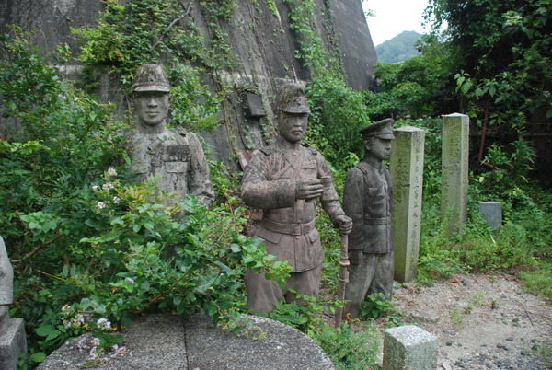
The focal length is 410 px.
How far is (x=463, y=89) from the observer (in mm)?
8211

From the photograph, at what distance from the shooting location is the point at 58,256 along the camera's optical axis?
2.73m

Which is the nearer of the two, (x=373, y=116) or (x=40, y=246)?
(x=40, y=246)

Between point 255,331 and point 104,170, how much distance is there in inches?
61.9

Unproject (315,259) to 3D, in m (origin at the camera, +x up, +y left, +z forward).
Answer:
(-0.56, -0.29, 3.05)

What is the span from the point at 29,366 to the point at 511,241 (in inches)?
244

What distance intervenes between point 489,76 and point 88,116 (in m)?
8.78

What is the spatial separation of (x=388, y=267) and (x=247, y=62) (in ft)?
15.7

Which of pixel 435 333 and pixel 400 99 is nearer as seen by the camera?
pixel 435 333

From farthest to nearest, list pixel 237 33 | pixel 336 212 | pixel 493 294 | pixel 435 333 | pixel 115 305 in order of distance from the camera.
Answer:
pixel 237 33, pixel 493 294, pixel 435 333, pixel 336 212, pixel 115 305

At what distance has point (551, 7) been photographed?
715 cm

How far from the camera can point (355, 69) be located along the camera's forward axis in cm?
1283

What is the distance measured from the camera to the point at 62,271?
8.82ft

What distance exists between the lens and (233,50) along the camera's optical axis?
7.12 metres

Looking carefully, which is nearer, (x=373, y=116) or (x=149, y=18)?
(x=149, y=18)

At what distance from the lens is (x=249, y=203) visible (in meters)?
2.83

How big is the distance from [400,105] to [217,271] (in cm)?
955

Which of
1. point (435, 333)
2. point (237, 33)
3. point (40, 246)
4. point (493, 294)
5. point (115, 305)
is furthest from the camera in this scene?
point (237, 33)

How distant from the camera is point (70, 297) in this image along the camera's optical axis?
252 centimetres

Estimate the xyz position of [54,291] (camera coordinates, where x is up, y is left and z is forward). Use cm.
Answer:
(-67, 140, 257)

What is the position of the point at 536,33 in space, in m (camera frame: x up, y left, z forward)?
(2.84, -4.89, 7.61)

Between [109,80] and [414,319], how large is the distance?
4.78 meters

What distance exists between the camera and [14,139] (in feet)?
10.3
